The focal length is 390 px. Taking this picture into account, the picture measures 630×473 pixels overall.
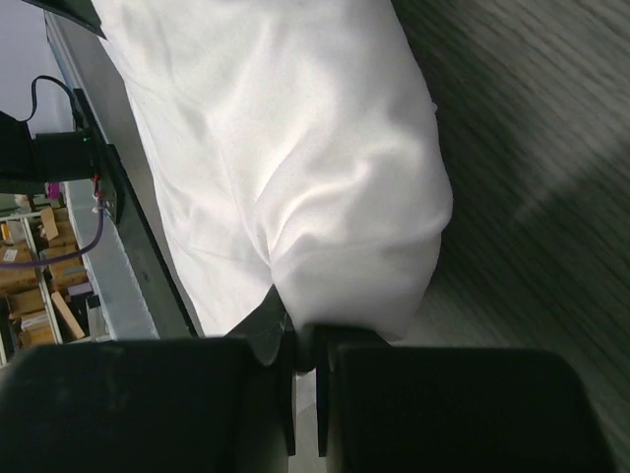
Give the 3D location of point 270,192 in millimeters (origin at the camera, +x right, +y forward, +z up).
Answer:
(-13, 107, 12)

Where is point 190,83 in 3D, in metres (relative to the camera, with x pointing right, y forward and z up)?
(-0.042, 0.127, 0.051)

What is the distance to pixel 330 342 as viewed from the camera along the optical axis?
0.080 m

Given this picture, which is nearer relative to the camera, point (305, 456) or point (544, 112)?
point (544, 112)

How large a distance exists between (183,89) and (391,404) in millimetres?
128

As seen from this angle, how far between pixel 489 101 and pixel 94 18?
16.1cm

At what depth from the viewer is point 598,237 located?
9.2 cm

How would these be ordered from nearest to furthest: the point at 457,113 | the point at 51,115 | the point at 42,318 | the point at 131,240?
1. the point at 457,113
2. the point at 131,240
3. the point at 51,115
4. the point at 42,318

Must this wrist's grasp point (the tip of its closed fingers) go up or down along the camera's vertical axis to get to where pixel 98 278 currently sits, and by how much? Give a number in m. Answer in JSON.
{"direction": "down", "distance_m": 0.070}

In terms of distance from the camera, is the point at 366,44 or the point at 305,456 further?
the point at 305,456

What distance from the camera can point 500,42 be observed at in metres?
0.099

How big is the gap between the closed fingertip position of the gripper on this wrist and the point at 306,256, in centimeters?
5.7

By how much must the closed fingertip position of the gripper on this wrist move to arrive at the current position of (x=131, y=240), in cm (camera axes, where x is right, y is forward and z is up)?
(-22.8, 33.0, 1.2)

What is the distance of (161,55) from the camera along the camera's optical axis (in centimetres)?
13.2

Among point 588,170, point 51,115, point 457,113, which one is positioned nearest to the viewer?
point 588,170

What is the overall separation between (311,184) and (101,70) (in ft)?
1.430

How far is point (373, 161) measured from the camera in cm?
9.3

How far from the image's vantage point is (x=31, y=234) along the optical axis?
11.854ft

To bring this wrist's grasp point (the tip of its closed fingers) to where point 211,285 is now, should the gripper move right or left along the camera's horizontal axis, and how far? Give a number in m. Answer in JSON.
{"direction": "left", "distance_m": 0.043}

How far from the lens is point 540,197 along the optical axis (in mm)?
100

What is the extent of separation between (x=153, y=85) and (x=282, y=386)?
11.7 centimetres

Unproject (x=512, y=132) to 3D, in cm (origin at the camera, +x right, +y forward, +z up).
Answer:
(5.2, 10.2, 2.8)

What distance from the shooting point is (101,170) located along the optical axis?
48.6 cm

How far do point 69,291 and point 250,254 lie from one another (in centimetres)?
407.4

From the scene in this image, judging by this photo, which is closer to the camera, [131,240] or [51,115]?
[131,240]

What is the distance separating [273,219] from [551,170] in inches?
2.89

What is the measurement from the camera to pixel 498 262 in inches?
4.45
